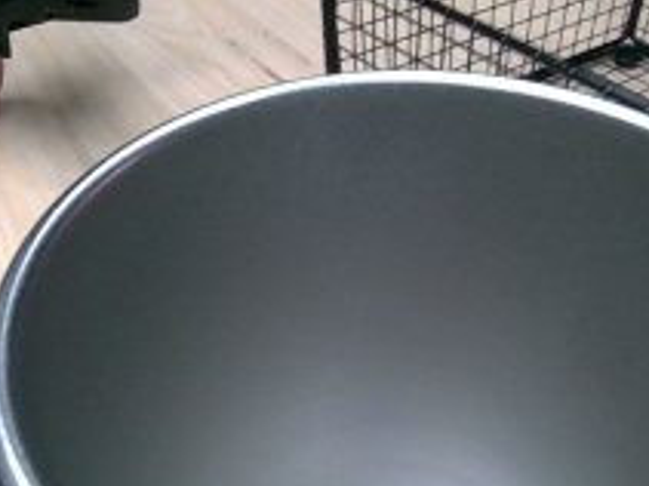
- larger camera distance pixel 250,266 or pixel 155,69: pixel 155,69
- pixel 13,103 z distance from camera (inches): 15.9
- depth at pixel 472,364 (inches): 4.5
